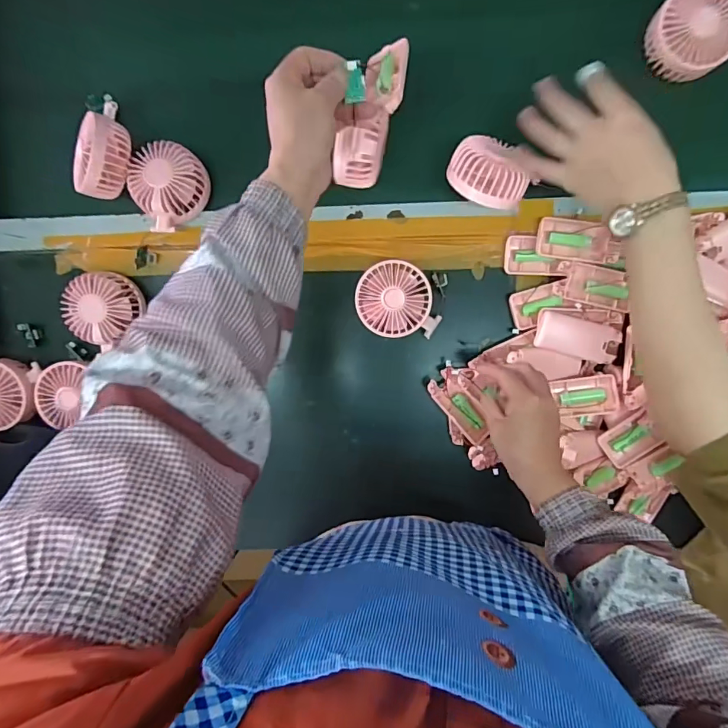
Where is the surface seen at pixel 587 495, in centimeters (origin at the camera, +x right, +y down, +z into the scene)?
(19.7, 11.5, 39.7)

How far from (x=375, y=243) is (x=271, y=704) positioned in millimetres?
481

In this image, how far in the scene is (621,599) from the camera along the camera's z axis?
13.12 inches

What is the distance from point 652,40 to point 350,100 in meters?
0.366

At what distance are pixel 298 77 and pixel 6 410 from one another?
542 mm

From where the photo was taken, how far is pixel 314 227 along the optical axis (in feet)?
1.787

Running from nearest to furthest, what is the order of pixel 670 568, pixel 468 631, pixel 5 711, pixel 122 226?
pixel 5 711 < pixel 468 631 < pixel 670 568 < pixel 122 226

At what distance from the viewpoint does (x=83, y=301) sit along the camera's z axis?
55.8cm

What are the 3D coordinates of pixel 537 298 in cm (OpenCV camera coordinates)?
(21.2, -7.9, 55.3)

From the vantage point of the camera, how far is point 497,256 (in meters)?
0.565

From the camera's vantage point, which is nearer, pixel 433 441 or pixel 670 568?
pixel 670 568

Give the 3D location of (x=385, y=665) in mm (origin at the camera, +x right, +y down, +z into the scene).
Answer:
(9, 125, 188)

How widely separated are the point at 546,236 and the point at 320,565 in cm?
43.8

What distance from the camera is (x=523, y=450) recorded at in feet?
1.397

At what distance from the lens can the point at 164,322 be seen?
308 mm

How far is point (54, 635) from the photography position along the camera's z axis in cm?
17.8

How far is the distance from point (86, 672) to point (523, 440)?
365 mm

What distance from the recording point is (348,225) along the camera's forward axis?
1.814 feet

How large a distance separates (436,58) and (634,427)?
0.491 metres

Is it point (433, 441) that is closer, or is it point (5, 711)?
point (5, 711)

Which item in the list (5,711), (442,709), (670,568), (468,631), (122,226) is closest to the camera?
(5,711)

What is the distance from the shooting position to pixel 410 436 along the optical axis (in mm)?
758
